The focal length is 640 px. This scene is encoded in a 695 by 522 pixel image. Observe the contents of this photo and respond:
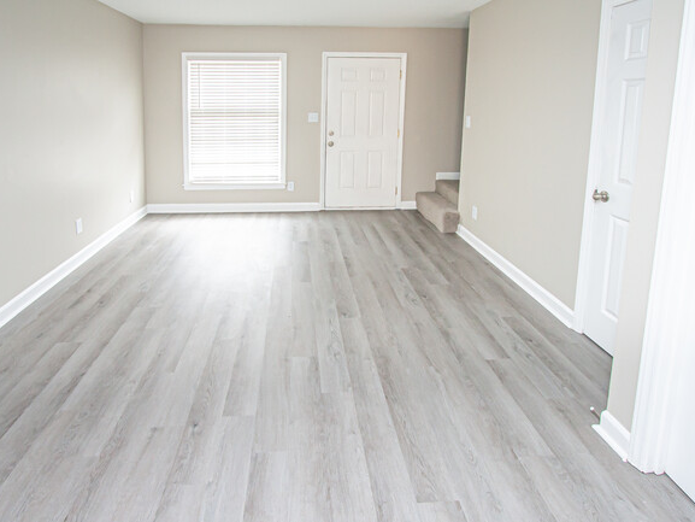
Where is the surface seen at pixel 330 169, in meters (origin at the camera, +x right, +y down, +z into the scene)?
(-0.21, -1.16, 8.14)

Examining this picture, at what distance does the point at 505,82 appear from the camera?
5621 millimetres

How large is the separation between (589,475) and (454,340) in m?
1.48

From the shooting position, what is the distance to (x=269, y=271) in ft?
17.6

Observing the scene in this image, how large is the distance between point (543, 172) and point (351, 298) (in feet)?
5.52

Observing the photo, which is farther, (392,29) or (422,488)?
(392,29)

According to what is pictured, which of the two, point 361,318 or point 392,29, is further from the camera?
point 392,29

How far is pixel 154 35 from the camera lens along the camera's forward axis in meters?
7.55

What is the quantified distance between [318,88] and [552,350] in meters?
5.12

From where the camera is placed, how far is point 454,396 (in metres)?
3.16

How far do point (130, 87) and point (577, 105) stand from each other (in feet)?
16.3

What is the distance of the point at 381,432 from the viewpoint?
2799 millimetres

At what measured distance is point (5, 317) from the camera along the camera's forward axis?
401 centimetres

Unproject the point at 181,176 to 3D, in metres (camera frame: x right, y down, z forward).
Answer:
(-2.06, -1.05, 7.95)

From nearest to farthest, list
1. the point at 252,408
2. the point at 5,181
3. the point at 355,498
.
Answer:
the point at 355,498 → the point at 252,408 → the point at 5,181

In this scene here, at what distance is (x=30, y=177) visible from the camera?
446cm

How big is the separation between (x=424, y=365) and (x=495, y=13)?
379 cm

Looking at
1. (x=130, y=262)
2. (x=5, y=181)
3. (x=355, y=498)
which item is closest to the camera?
(x=355, y=498)

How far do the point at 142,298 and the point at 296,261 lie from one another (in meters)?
1.56

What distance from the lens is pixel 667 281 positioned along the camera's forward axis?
235cm

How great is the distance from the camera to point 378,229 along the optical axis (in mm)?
7126

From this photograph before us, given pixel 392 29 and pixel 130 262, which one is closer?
pixel 130 262

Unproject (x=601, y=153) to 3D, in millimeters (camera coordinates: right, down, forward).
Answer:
(1516, -639, 3827)
